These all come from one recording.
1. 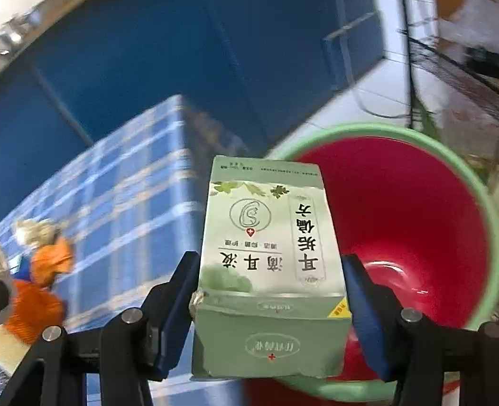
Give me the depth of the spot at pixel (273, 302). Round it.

Roughly 0.10 meters from the viewpoint.

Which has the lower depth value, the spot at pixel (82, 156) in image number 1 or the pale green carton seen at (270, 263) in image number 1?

Going with the pale green carton seen at (270, 263) in image number 1.

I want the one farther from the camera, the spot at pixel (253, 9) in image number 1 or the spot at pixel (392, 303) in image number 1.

The spot at pixel (253, 9) in image number 1 is more distant.

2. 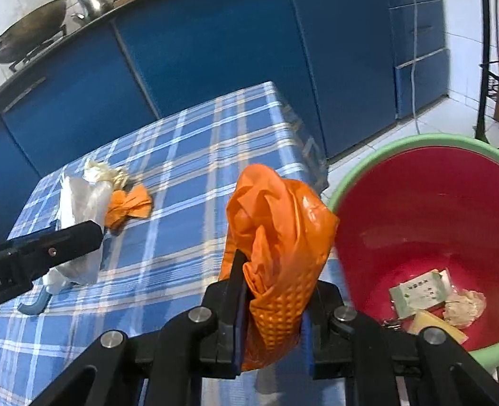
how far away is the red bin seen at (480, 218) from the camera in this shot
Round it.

Looks like 0.29 meters.

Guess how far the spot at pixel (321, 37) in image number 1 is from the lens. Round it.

Estimated at 0.97 meters.

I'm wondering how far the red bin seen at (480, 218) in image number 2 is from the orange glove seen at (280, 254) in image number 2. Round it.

Somewhere around 0.35 meters.

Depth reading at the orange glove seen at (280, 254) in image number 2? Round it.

I'd estimate 0.09 meters.

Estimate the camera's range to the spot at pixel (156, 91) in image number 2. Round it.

Depth: 0.72 meters.

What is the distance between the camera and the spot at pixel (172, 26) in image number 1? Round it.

Maybe 0.67 meters.

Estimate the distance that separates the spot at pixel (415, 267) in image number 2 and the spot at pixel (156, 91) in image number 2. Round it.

0.74 meters or so.

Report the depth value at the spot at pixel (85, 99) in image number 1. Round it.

The spot at pixel (85, 99) in image number 1 sits about 0.65 meters away.

